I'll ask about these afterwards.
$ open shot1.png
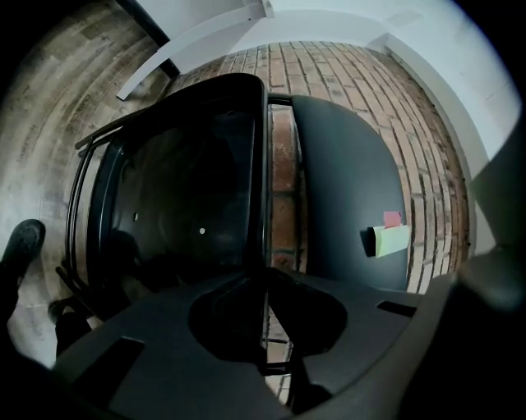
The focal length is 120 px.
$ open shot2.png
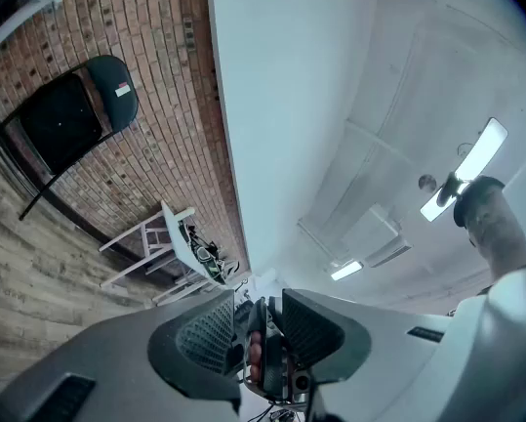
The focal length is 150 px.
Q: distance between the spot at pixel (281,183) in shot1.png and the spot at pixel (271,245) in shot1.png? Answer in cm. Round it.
13 centimeters
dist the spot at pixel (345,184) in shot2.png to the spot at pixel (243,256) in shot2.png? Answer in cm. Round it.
247 centimeters
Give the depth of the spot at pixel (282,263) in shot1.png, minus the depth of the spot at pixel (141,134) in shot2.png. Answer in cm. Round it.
-48 centimeters
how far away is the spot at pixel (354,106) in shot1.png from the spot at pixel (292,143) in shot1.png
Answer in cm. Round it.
23 centimeters
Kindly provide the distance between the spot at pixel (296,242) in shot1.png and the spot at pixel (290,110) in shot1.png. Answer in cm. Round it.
33 centimeters
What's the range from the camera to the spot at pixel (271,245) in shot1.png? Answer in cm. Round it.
25 centimeters
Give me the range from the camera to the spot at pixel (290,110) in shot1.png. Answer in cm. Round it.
28 centimeters
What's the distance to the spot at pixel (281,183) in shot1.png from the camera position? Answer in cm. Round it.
26 centimeters
